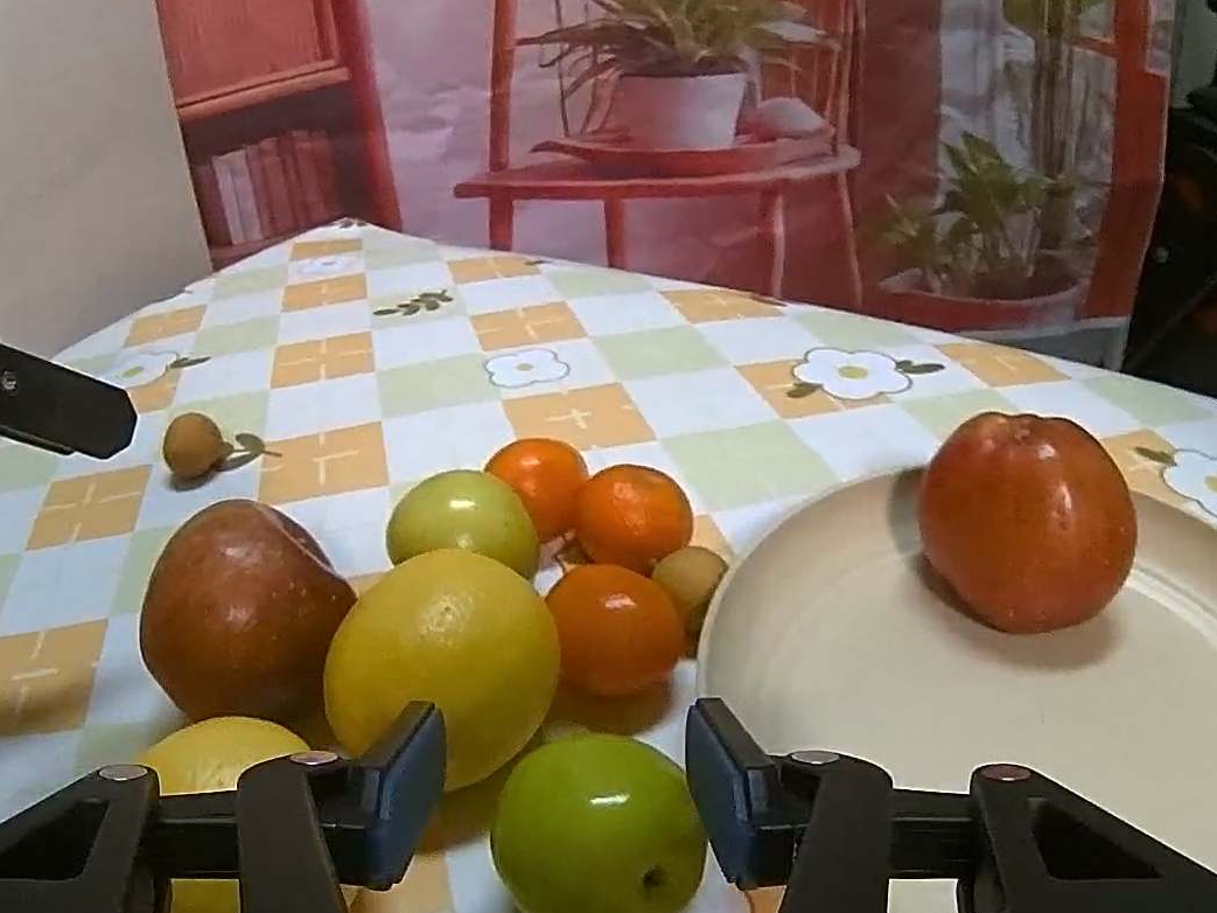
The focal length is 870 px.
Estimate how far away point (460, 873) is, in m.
0.197
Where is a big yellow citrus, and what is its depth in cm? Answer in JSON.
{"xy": [443, 662], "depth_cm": 19.3}
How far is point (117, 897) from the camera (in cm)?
6.2
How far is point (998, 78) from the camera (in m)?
0.874
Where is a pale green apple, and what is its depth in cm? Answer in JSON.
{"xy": [463, 522], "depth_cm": 24.5}
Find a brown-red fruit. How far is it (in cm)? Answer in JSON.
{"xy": [245, 610], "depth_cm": 20.9}
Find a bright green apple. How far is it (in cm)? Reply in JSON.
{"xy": [601, 837], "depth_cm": 15.0}
